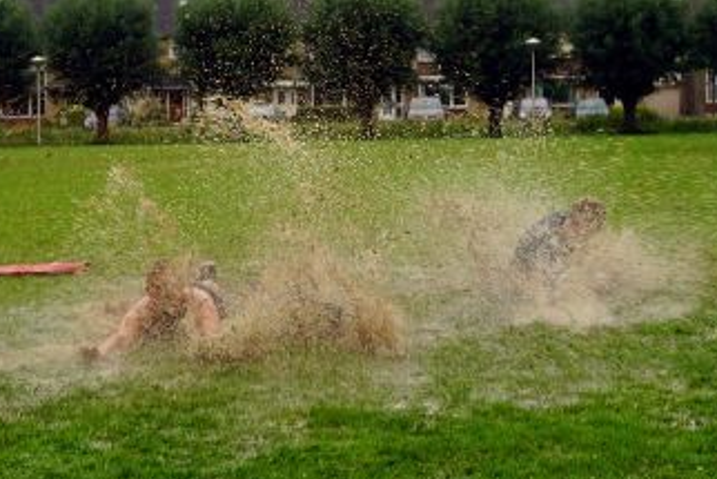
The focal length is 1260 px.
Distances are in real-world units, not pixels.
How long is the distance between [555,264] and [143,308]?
4.46m

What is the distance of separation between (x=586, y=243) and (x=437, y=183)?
33.7 feet

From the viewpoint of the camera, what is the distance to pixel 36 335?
11.7 metres

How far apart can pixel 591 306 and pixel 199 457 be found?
19.7 feet

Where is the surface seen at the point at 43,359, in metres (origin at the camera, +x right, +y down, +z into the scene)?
(-2.68, 1.02, 10.58)

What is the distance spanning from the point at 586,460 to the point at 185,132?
59.2m

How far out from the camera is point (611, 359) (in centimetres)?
1042

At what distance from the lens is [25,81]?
221 feet

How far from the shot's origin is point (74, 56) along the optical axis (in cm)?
6631

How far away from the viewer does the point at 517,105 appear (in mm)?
68326

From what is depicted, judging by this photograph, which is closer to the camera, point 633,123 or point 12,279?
point 12,279

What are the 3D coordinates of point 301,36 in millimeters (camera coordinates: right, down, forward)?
(-2969, -10581, 65596)

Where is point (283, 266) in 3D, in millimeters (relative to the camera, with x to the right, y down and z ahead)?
(-702, 251, 11818)

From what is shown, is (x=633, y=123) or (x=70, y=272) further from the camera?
(x=633, y=123)

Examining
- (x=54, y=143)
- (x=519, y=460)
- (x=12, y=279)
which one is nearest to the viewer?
(x=519, y=460)

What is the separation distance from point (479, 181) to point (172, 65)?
163ft

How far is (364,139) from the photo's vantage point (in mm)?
57410

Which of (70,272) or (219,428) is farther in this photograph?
(70,272)

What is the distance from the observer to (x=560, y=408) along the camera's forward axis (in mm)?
8793

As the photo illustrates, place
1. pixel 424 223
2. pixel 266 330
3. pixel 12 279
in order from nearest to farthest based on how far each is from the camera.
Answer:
1. pixel 266 330
2. pixel 12 279
3. pixel 424 223

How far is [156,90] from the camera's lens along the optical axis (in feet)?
254

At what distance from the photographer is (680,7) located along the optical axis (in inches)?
2520

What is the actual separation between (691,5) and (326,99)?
64.4 ft
